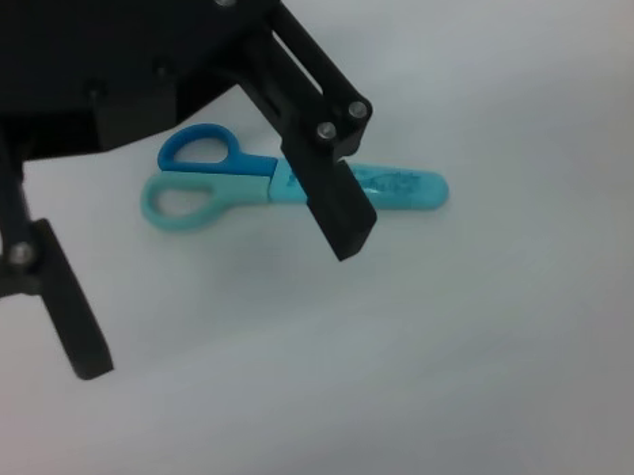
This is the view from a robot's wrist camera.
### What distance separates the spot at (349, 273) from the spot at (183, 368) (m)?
0.068

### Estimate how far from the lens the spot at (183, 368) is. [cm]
29.9

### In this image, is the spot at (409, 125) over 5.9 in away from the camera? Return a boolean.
true

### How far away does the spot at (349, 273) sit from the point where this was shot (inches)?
11.9

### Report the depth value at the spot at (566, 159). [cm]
30.4

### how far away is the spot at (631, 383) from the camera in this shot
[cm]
25.5

